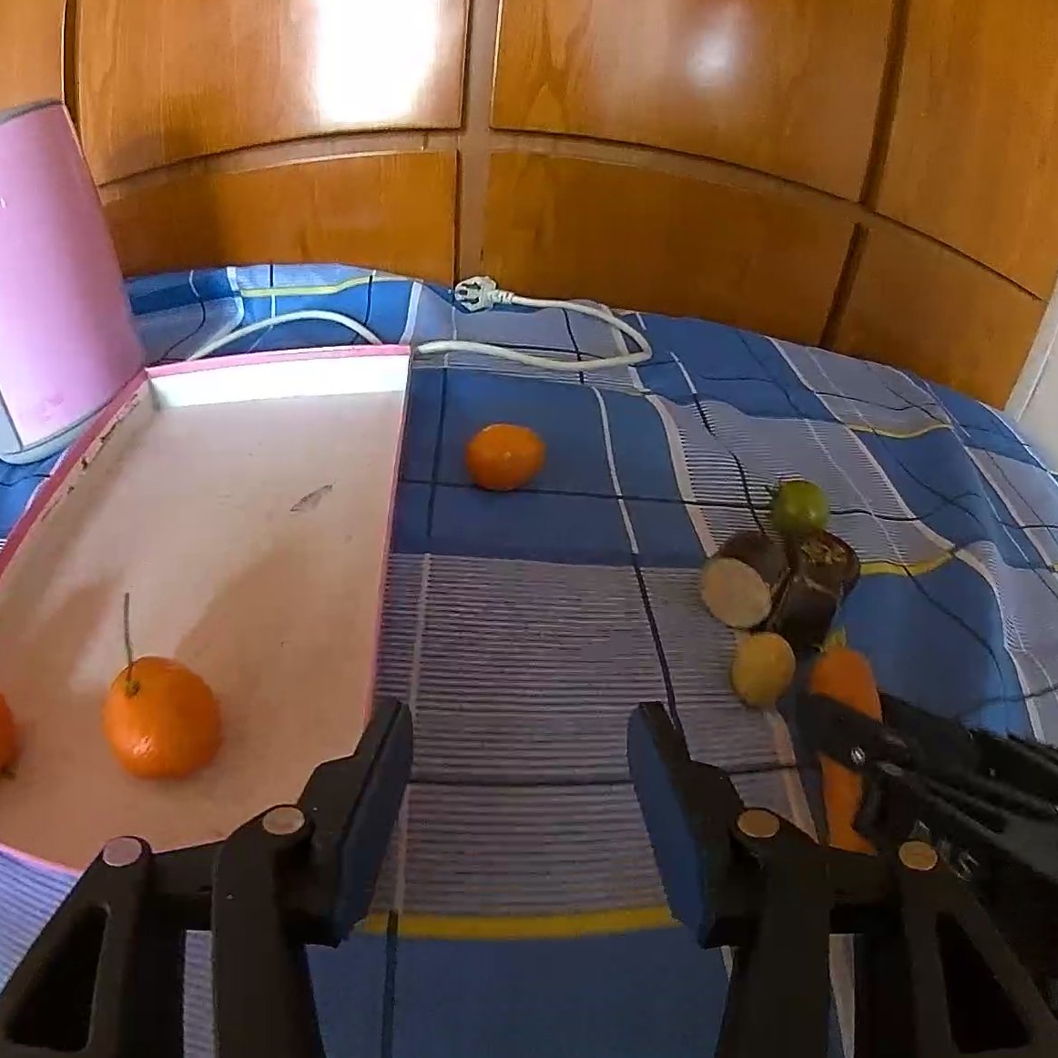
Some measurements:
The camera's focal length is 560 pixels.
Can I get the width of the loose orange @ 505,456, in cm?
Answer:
4.0 centimetres.
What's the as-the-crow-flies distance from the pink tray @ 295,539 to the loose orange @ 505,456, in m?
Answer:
0.104 metres.
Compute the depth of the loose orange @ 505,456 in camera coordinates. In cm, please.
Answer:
26.1 centimetres.
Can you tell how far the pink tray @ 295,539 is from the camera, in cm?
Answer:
23.1 centimetres.
